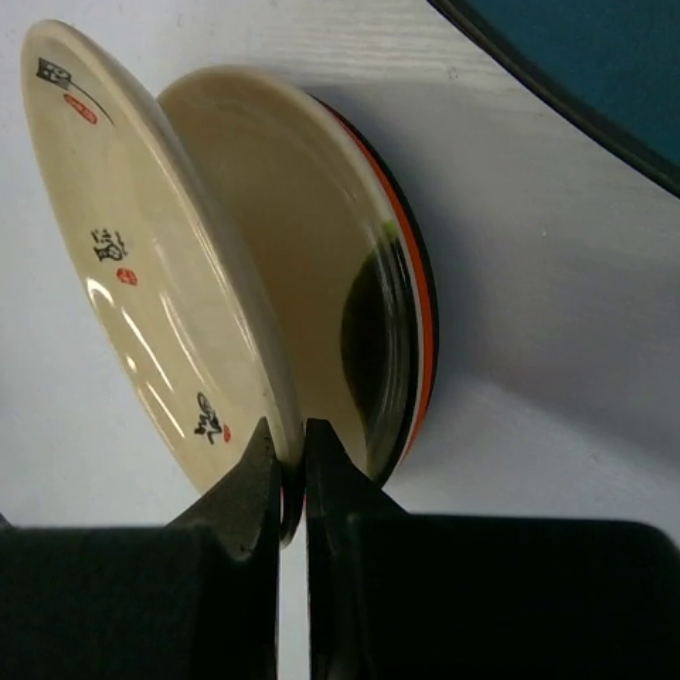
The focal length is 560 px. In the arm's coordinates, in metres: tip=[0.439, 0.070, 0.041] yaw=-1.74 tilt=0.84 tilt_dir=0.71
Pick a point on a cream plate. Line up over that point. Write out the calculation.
Cream plate: pixel (143, 269)
Spot straight below the gripper: (356, 393)
Error right in the picture ≈ -0.077 m
Error up in the picture ≈ 0.031 m
Picture right, in the arm's axes = (cos(yaw), sin(yaw)) = (cos(-1.74), sin(-1.74)) = (-0.168, -0.986)
Picture up, in the arm's axes = (-sin(yaw), cos(yaw)) = (0.986, -0.168)
Move = error right × picture right + error up × picture up = -0.077 × (-0.168, -0.986) + 0.031 × (0.986, -0.168) = (0.044, 0.071) m
Target = tip + move = (0.439, 0.070) + (0.044, 0.071) = (0.483, 0.141) m
Length of the move = √(0.044² + 0.071²) = 0.084 m
Lined up already (within 0.02 m)? 0.084 ≥ 0.02, so no
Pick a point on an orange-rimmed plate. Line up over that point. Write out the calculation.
Orange-rimmed plate: pixel (417, 305)
Spot straight below the gripper: (356, 393)
Error right in the picture ≈ 0.024 m
Error up in the picture ≈ 0.034 m
Picture right, in the arm's axes = (cos(yaw), sin(yaw)) = (cos(-1.74), sin(-1.74)) = (-0.168, -0.986)
Picture up, in the arm's axes = (-sin(yaw), cos(yaw)) = (0.986, -0.168)
Move = error right × picture right + error up × picture up = 0.024 × (-0.168, -0.986) + 0.034 × (0.986, -0.168) = (0.029, -0.029) m
Target = tip + move = (0.439, 0.070) + (0.029, -0.029) = (0.468, 0.041) m
Length of the move = √(0.029² + (-0.029)²) = 0.041 m
Lined up already (within 0.02 m)? 0.041 ≥ 0.02, so no
